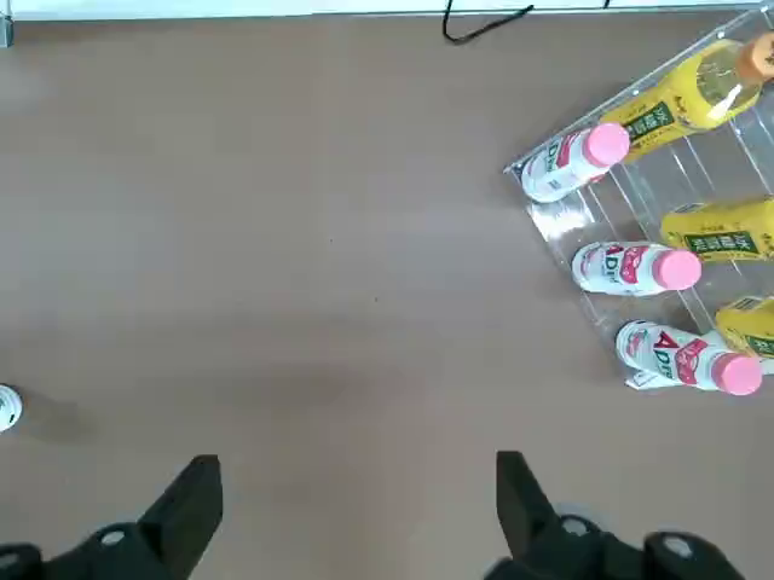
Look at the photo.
(1) Does the pink cap at [606, 145] appear on the right-hand side relative to the gripper? Yes or no?
Solution: Yes
(2) How far is the bottle at [622, 268] displaced sideways from the gripper fingers? Reply in plain English.
Solution: It's 0.260m right.
(3) What's the range from the camera to the bottle at [622, 268]? Reply in plain English.
Solution: Roughly 0.504m.
(4) After a 0.2m push forward along its pointing axis, is the end effector still shy of the pink cap at [606, 145]? Yes or no?
Solution: Yes
(5) In the gripper's camera frame: up or down to point at the pink cap at [606, 145]? Reply in plain English.
Solution: It has to go up to point at the pink cap at [606, 145].
